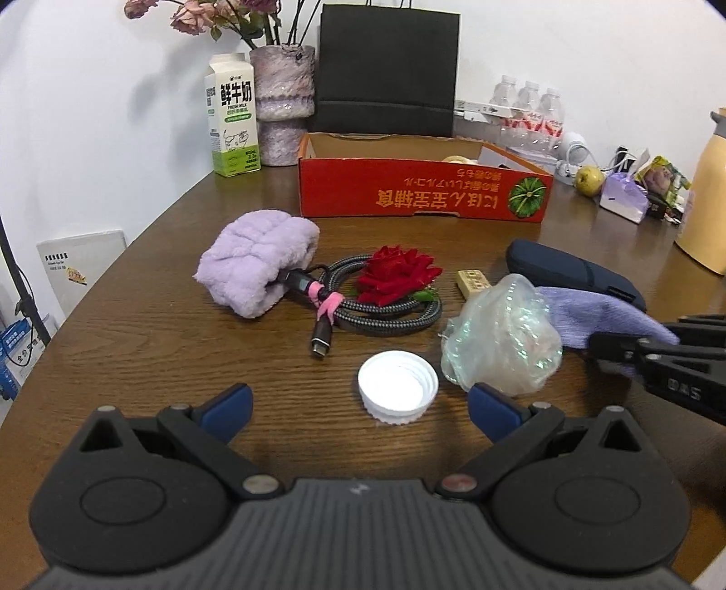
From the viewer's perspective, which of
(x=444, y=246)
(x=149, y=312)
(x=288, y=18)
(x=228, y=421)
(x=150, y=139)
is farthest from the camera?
(x=150, y=139)

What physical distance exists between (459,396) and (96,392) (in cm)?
23.3

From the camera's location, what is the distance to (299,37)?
540 mm

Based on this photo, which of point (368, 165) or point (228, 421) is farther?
point (368, 165)

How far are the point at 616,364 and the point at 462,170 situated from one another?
0.278 metres

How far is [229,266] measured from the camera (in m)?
0.212

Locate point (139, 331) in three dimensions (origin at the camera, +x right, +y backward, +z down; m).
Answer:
(-0.169, -0.218, 0.022)

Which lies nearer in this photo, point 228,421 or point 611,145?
point 228,421

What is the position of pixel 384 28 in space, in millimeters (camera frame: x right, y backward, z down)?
(41, -464, -495)

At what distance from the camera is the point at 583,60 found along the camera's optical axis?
54.7 cm

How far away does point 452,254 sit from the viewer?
1.073ft

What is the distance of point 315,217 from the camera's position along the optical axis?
390mm

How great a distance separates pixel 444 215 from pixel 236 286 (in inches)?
11.46

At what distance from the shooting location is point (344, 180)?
36.2 centimetres

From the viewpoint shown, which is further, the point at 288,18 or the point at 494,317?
the point at 288,18

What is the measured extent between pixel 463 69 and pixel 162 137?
2.350ft

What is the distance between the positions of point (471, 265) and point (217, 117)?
1.621 feet

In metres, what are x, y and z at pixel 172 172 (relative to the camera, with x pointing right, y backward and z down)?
(-0.464, -0.698, -0.320)

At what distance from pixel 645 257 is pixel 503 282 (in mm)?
413

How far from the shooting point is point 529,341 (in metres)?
0.151

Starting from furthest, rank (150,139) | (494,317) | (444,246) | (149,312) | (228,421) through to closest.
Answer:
(150,139) > (444,246) > (149,312) > (494,317) > (228,421)

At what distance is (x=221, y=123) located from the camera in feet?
1.625

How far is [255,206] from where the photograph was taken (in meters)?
0.429
